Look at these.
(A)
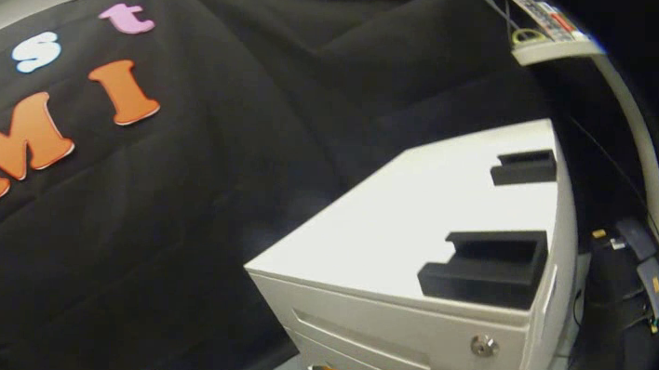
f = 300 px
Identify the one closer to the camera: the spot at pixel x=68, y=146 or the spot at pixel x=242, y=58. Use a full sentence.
Between the spot at pixel x=242, y=58 and the spot at pixel x=68, y=146, the nearer to the camera turns out to be the spot at pixel x=68, y=146.
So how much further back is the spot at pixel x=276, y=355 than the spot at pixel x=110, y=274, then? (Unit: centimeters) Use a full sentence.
The camera's distance to the spot at pixel x=276, y=355 is greater than its distance to the spot at pixel x=110, y=274 by 33.2 cm.
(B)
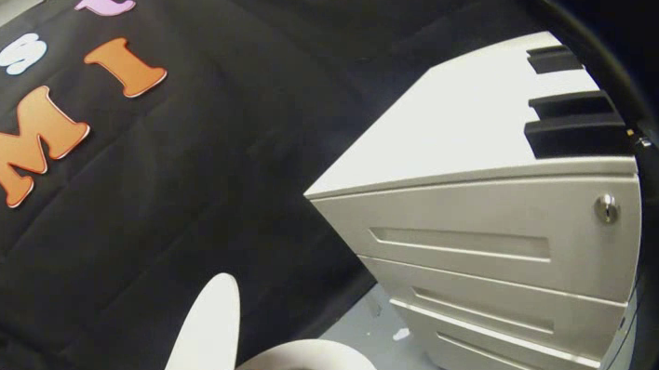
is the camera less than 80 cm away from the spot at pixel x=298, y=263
No.
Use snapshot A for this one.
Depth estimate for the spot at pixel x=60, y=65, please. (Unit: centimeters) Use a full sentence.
Relative to the camera, the spot at pixel x=60, y=65 sits at a depth of 74.6 cm.
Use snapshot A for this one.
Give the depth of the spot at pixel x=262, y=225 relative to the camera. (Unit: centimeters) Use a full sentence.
The distance from the camera to the spot at pixel x=262, y=225 is 115.4 cm.
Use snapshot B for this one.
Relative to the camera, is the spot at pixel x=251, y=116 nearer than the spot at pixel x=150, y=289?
No.
